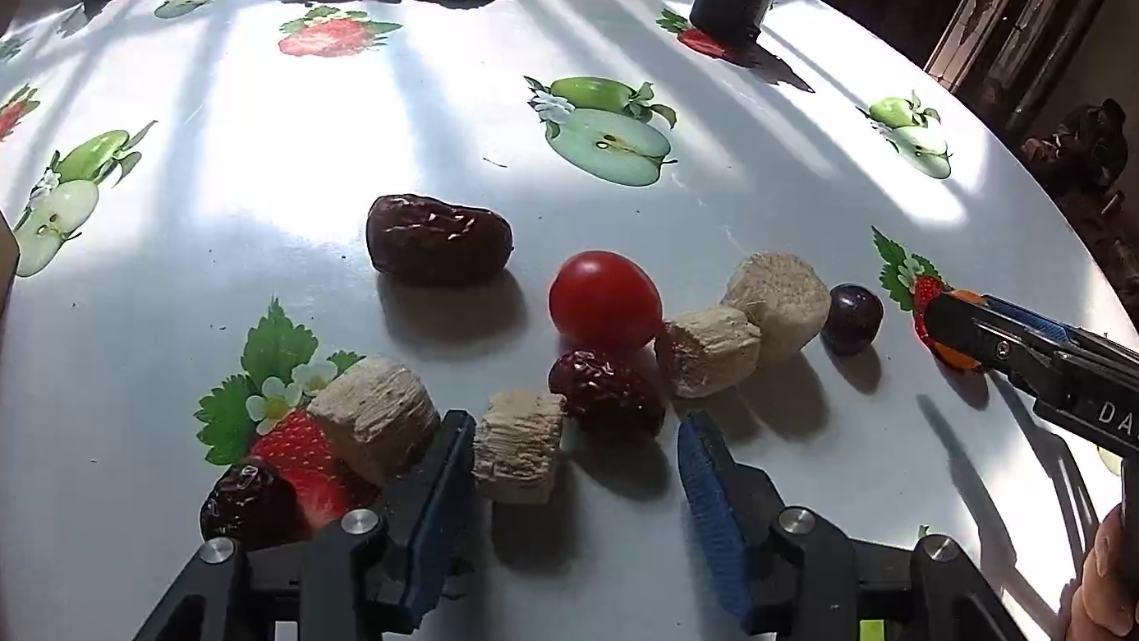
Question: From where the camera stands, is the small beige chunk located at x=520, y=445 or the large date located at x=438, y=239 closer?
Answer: the small beige chunk

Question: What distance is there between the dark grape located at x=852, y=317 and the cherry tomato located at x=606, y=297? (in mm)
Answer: approximately 95 mm

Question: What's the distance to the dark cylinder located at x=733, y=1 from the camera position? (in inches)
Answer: approximately 12.6 in

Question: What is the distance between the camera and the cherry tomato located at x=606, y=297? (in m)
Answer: approximately 0.132 m

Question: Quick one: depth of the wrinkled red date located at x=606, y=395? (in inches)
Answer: approximately 4.9 in

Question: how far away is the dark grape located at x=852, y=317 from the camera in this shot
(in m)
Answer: approximately 0.161 m

